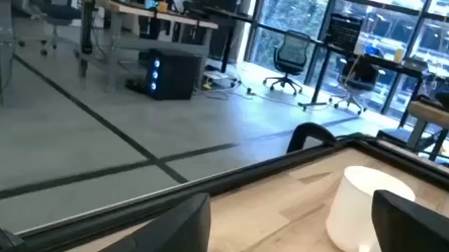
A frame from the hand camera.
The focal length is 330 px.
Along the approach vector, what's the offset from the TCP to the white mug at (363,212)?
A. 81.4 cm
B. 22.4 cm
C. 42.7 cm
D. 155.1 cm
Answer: B
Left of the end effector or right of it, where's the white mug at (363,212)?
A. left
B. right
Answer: B
